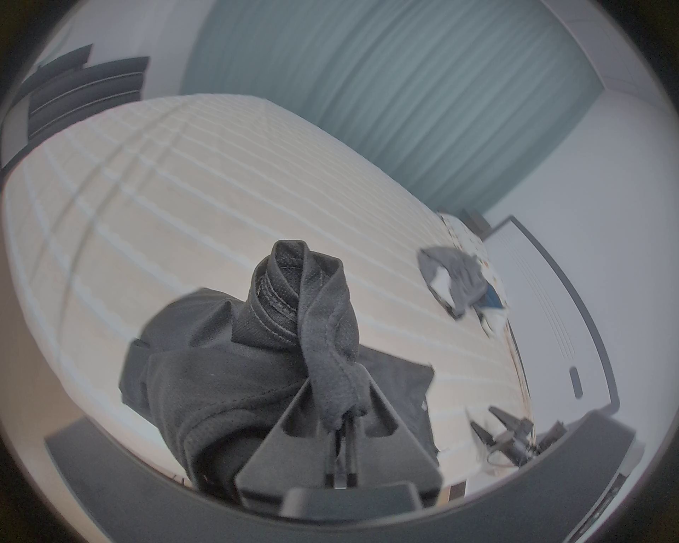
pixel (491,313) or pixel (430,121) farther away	pixel (430,121)
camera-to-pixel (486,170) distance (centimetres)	118
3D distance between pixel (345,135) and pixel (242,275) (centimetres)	153
